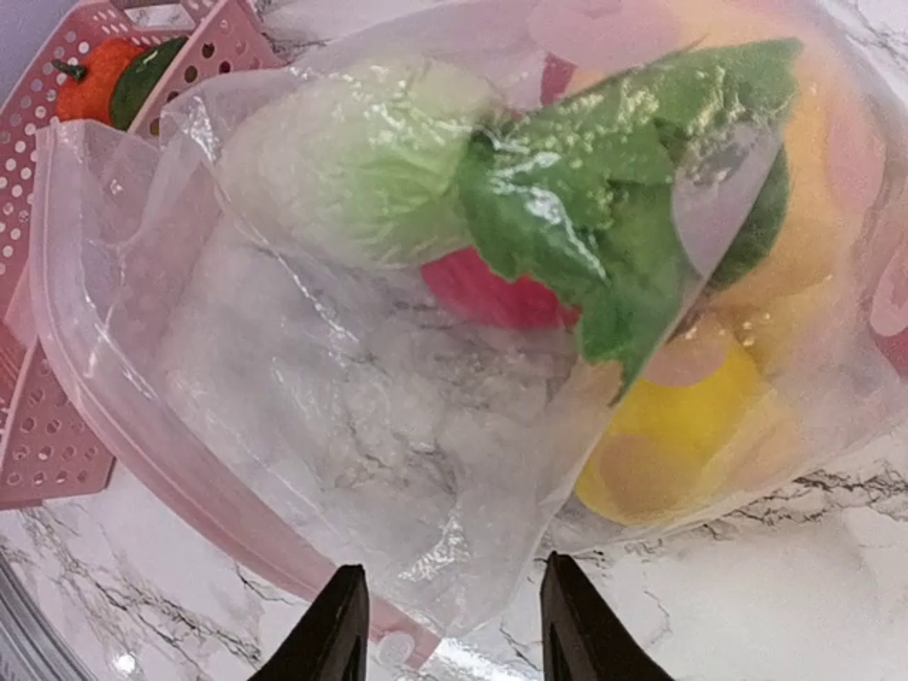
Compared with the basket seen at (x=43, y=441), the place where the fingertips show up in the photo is lower.
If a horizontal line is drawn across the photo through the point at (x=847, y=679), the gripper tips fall above it.
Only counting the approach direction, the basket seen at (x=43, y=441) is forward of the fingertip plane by 0.07 metres.
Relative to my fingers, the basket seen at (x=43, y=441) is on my left.
